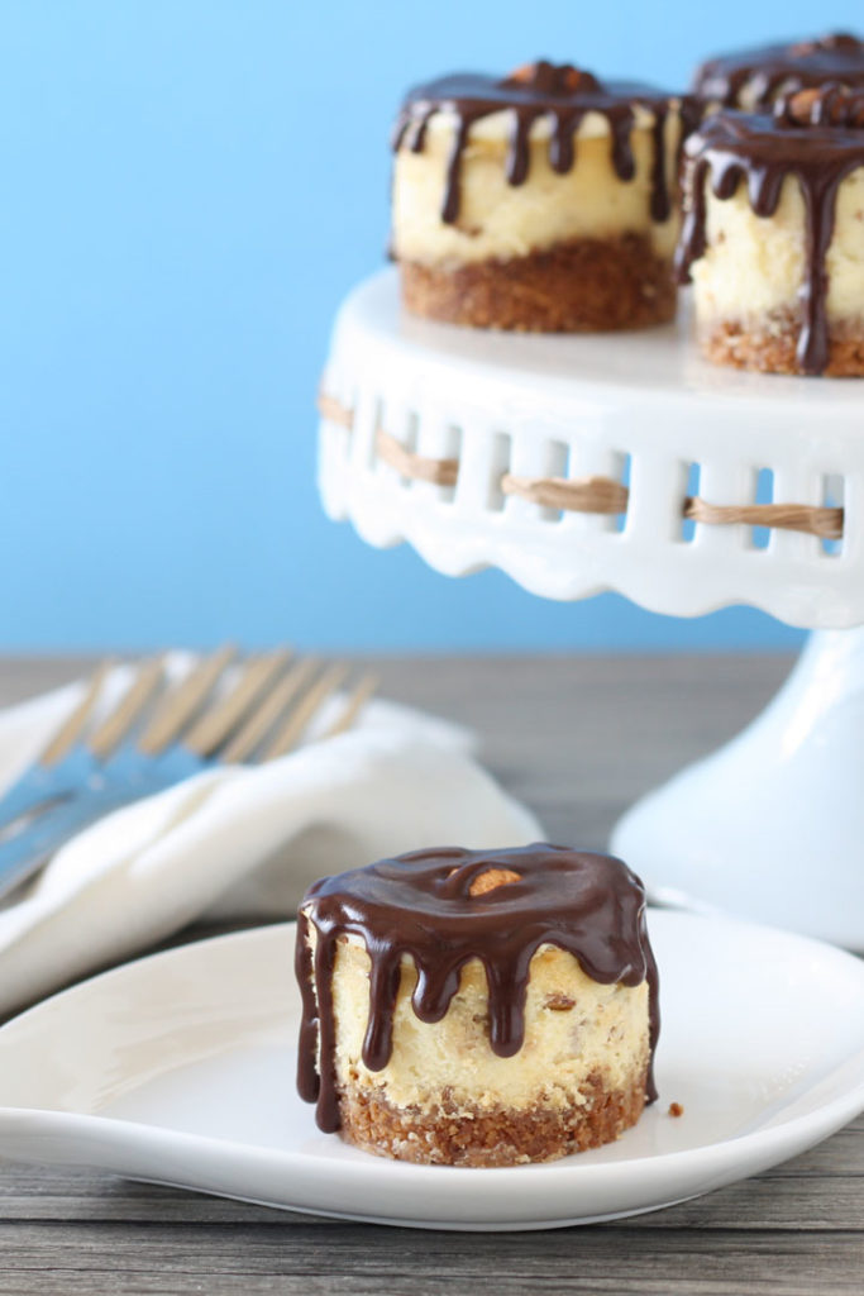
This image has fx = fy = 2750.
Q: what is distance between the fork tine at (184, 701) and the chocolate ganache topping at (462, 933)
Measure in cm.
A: 24.3
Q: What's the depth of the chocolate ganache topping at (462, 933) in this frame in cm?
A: 41.1
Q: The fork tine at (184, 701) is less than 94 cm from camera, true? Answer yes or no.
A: yes
